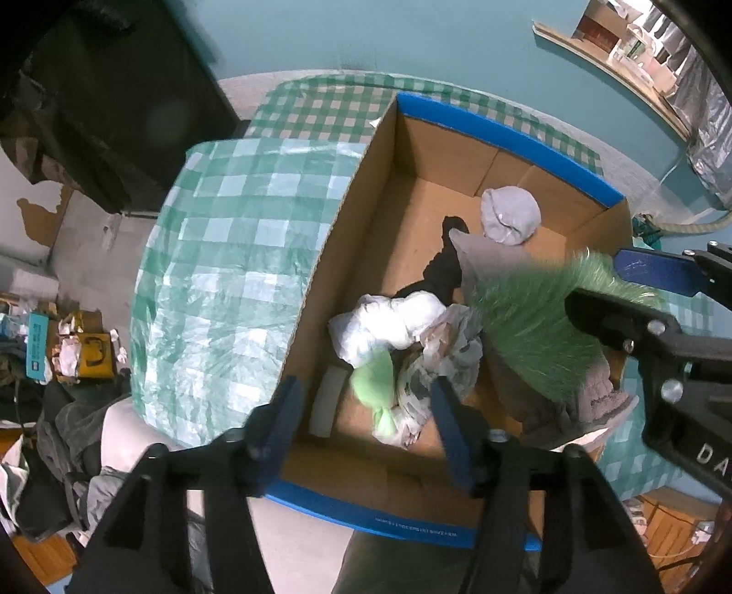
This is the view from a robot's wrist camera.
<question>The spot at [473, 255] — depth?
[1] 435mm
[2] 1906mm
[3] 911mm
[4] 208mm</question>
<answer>4</answer>
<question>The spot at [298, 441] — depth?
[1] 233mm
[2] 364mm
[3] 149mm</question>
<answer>1</answer>
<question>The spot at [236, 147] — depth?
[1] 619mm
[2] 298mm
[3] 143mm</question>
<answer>2</answer>
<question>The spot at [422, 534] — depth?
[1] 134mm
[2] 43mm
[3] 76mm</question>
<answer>1</answer>
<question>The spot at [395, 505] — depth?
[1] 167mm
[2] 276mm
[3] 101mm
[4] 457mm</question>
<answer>1</answer>
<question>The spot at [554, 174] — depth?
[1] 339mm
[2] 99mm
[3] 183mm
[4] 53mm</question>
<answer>3</answer>
